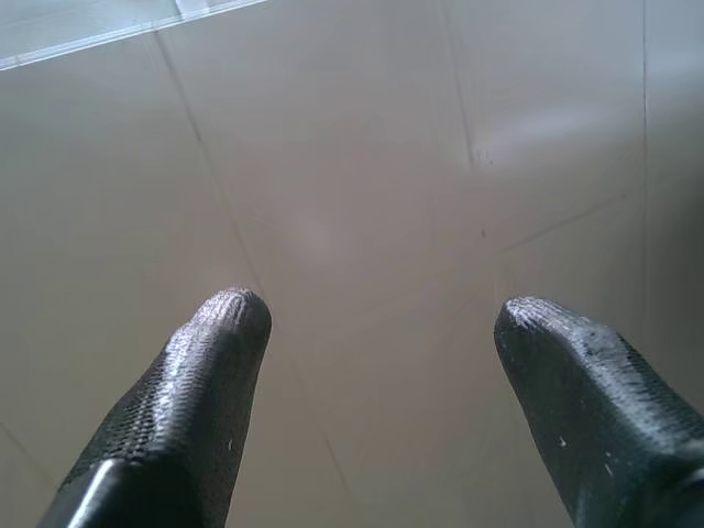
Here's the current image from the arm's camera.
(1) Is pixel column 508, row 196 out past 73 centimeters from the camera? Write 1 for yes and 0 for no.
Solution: 0
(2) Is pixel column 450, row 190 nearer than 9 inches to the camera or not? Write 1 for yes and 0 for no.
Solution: 0
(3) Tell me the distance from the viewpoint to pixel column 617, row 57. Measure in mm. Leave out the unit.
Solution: 411
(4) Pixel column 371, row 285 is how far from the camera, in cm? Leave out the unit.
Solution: 38.9
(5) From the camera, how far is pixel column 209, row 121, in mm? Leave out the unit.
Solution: 298
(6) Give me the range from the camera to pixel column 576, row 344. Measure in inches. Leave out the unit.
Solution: 2.9
